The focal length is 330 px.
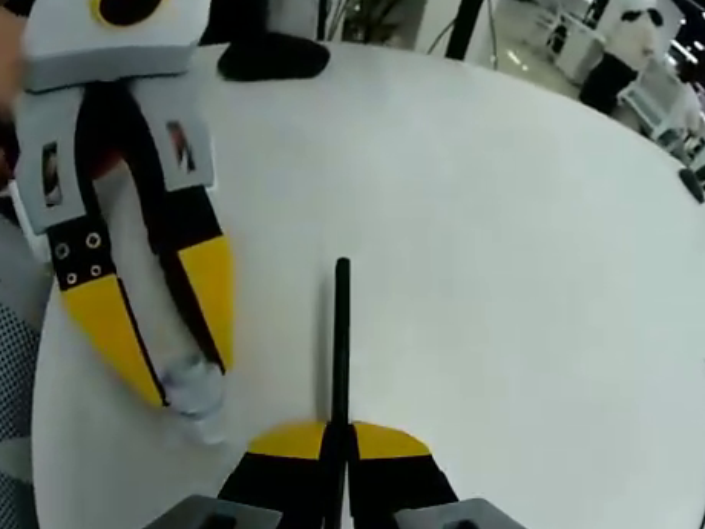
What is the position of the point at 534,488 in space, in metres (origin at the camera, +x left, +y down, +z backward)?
(-0.095, 0.112, -0.116)

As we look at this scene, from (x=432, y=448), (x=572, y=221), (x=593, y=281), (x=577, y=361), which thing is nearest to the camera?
(x=432, y=448)

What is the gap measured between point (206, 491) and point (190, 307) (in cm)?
7.8

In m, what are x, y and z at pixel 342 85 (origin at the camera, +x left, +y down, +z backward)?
(0.006, -0.157, -0.253)

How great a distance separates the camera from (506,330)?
0.159 m

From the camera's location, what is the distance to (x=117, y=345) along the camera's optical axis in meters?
0.079

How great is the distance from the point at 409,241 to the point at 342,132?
0.321ft

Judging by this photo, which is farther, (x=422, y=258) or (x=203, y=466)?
(x=422, y=258)

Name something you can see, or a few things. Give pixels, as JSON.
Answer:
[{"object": "cable", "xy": [342, 331]}]

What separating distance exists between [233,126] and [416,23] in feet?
5.828

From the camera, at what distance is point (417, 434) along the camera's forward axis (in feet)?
0.414

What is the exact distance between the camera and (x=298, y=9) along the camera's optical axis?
3.664 feet

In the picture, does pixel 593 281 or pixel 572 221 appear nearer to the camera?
pixel 593 281

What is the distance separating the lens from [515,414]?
0.445ft

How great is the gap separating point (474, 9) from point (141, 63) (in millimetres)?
511

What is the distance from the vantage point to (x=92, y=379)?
4.31 inches

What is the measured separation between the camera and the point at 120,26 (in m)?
0.067

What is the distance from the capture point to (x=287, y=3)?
107.8cm
